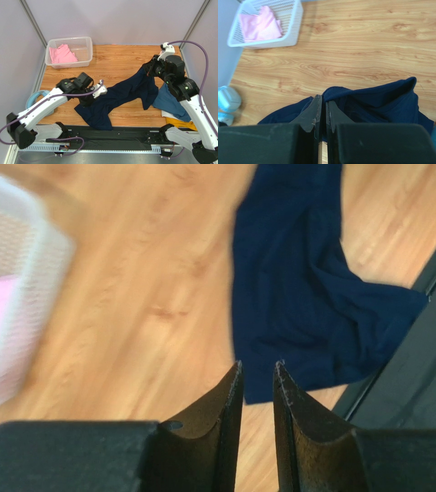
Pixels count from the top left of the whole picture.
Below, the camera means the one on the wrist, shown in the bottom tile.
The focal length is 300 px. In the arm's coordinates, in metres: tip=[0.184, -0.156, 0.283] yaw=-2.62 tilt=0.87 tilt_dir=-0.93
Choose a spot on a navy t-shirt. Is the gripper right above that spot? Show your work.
Navy t-shirt: at (299, 301)
Going straight down, the gripper lands at: (285, 342)
Offset right in the picture ≈ 0.018 m
Offset up in the picture ≈ 0.058 m
Picture right, in the arm's axes = (cos(yaw), sin(yaw)) = (cos(-2.62), sin(-2.62)) = (-0.867, -0.498)
Picture up, in the arm's axes = (-sin(yaw), cos(yaw)) = (0.498, -0.867)
Move = offset right · picture right + offset up · picture up = 0.018 · (-0.867, -0.498) + 0.058 · (0.498, -0.867) = (0.013, -0.059) m
Goal = tip + move = (0.184, -0.156) + (0.013, -0.059) = (0.197, -0.215) m
Distance to move = √(0.013² + (-0.059)²) = 0.060 m
Lined up (within 0.02 m)? 0.060 ≥ 0.02, so no
